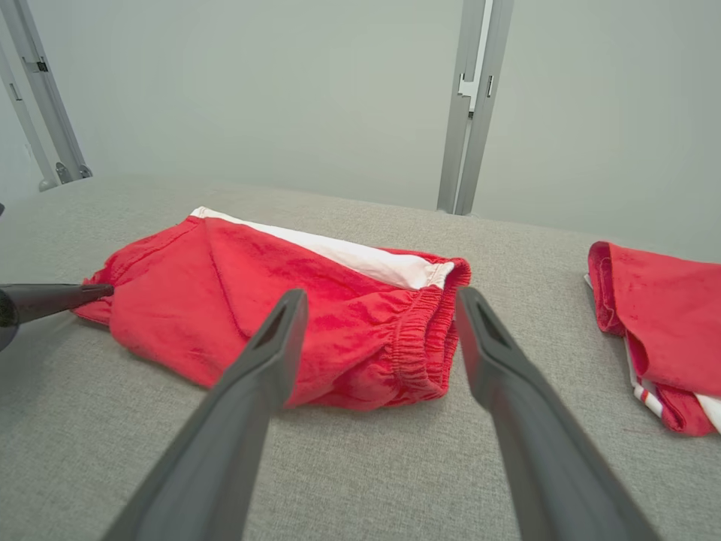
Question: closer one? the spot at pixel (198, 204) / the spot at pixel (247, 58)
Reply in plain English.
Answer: I'd say the spot at pixel (198, 204).

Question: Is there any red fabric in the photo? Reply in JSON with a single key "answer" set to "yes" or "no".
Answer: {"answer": "yes"}

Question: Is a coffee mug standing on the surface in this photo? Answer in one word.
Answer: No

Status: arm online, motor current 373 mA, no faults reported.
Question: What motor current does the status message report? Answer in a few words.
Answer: 373 mA

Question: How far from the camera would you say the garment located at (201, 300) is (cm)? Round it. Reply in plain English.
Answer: Roughly 29 centimeters.

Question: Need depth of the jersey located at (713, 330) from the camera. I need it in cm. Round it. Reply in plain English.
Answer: I'd say 26 centimeters.

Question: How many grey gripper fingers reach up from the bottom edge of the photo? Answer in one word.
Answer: Two

